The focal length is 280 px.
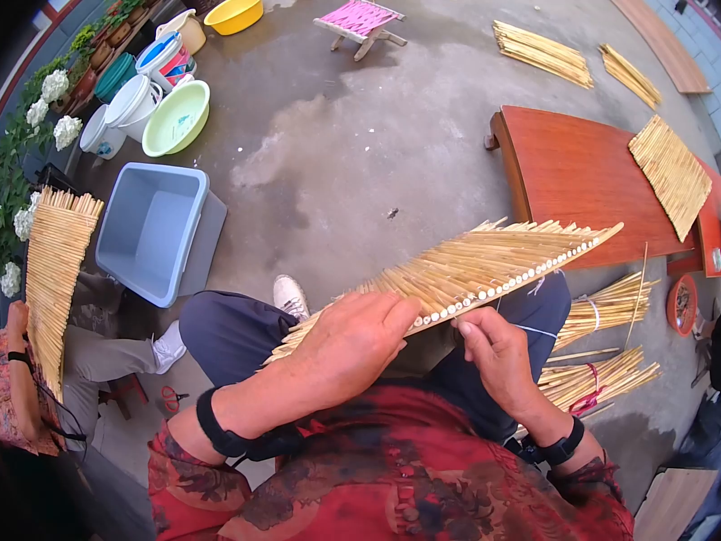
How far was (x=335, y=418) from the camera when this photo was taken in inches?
13.07

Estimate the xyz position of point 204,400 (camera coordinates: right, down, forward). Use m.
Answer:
(-0.152, 0.124, 0.215)

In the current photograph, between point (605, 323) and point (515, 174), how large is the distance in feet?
1.76

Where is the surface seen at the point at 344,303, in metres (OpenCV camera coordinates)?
(-0.014, 0.029, 0.245)

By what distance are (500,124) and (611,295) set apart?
609 mm

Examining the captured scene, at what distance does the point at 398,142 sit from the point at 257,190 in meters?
0.47

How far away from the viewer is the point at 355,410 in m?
0.34

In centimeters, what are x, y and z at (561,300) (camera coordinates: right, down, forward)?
(27.5, 4.2, 30.7)

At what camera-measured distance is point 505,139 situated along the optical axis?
591 millimetres

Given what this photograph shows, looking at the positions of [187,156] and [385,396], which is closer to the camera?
[385,396]

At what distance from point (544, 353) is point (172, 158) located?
1.32m

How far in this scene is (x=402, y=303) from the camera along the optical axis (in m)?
0.23

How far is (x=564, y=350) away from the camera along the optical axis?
67.2 cm

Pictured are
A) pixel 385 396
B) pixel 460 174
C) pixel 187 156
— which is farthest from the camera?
pixel 187 156

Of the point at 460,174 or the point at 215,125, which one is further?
the point at 215,125

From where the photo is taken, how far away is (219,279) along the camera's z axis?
31.80 inches

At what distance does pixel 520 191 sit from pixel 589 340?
562 mm

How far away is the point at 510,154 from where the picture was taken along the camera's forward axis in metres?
0.59

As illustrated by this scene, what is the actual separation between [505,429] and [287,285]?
62.4 cm

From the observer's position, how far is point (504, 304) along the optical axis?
33.0cm

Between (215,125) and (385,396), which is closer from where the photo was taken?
(385,396)

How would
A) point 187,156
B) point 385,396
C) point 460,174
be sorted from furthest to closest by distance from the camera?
point 187,156
point 460,174
point 385,396

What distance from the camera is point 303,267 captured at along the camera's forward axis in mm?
792
